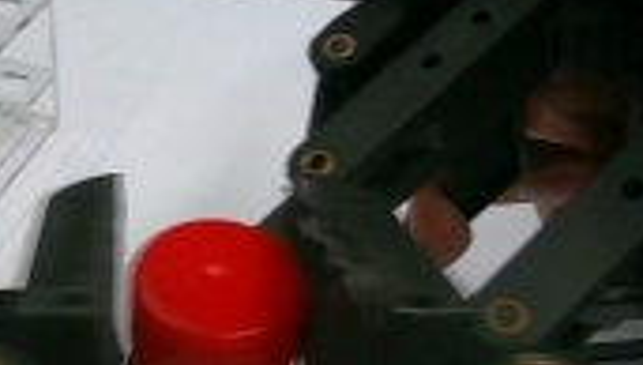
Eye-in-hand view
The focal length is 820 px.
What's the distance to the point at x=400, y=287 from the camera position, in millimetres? 79
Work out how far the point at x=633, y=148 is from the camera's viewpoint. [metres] 0.126
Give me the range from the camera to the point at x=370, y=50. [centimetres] 14.7
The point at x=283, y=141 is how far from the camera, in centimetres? 38.7
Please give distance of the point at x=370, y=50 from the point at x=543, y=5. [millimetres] 28
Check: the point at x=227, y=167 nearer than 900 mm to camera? Yes.
